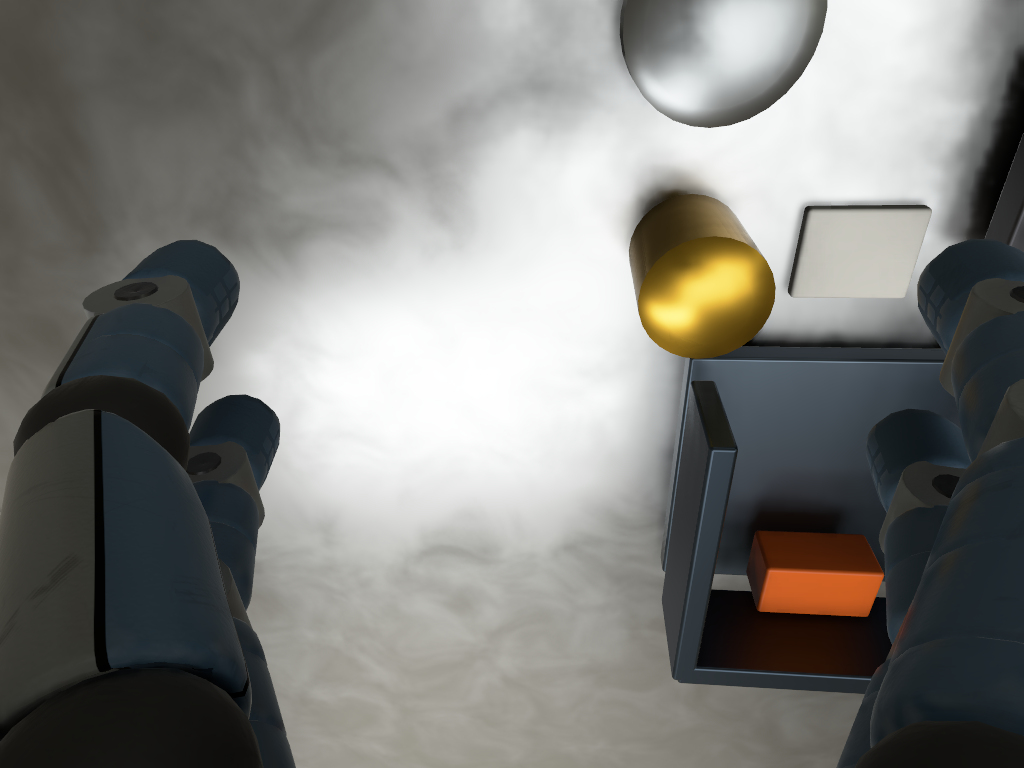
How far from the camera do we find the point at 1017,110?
275 millimetres

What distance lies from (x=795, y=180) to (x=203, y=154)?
0.285 m

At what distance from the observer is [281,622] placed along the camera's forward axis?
1.669ft

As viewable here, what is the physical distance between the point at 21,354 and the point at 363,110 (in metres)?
0.271

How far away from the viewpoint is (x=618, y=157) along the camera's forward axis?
0.982ft

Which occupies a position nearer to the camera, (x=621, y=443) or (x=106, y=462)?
(x=106, y=462)

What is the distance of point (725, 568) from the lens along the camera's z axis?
40.7cm

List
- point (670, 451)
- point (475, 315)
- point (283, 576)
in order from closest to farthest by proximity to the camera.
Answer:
point (475, 315) → point (670, 451) → point (283, 576)

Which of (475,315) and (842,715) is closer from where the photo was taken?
(475,315)

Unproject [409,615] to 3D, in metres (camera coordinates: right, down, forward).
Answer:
(-0.078, 0.177, 0.490)

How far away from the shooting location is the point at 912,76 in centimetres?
27.1

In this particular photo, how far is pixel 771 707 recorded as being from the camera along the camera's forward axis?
511mm

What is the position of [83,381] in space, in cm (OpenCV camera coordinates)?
(-5.4, 0.0, 8.1)

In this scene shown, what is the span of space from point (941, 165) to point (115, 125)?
0.388 meters

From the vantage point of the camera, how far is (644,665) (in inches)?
19.58

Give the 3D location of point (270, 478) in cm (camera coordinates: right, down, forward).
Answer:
(-16.1, 6.3, 42.7)

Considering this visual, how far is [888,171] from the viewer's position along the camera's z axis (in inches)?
11.50

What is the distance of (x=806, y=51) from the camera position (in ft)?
0.812

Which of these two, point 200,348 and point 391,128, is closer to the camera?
point 200,348

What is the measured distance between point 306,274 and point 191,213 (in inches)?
2.53

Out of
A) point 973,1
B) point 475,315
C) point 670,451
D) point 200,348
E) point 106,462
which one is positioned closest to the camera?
point 106,462

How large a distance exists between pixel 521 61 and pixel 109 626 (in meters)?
0.285

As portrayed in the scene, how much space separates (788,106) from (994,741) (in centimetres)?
29.5
